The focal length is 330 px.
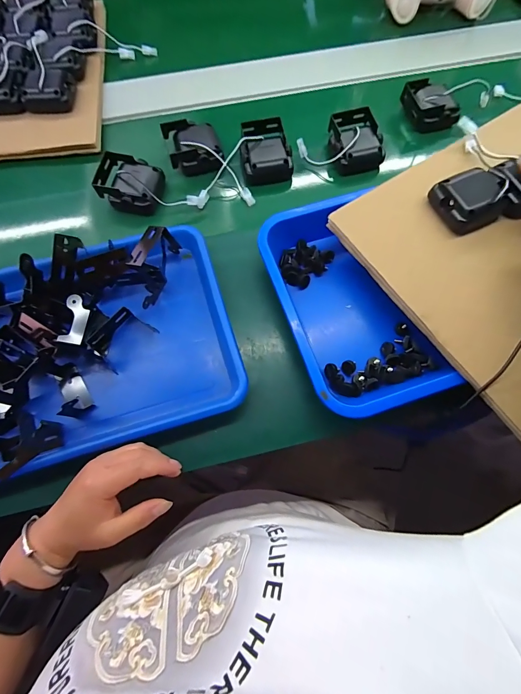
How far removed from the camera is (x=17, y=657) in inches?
11.38

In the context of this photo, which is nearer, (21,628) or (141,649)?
(141,649)

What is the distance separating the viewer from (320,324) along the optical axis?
1.409 ft

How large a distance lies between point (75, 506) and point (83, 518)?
0.013 m

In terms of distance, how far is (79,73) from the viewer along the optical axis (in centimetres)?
53.2

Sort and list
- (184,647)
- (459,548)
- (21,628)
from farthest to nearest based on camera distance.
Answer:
(21,628) → (184,647) → (459,548)

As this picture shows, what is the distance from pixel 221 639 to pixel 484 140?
590mm

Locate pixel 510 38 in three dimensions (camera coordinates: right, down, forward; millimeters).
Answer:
(442, -547, 588)

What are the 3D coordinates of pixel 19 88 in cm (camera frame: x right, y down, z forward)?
(-35.9, -38.5, 49.4)

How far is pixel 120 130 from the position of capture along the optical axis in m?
0.541

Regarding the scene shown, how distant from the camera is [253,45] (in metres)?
0.767

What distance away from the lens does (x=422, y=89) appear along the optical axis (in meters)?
0.512

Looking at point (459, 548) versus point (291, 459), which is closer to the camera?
point (459, 548)

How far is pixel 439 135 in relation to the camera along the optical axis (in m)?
0.533

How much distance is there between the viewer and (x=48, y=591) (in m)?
0.307

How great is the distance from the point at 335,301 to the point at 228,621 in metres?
0.346

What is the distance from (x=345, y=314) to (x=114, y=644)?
1.270ft

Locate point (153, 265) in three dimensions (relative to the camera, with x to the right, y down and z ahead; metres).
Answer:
(-0.124, -0.094, 0.383)

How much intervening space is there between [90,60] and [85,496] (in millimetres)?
663

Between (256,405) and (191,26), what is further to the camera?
(191,26)

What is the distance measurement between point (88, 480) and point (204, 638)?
0.160m

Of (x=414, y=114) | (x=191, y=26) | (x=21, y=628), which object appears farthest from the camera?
(x=191, y=26)

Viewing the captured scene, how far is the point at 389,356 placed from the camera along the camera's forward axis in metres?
0.391
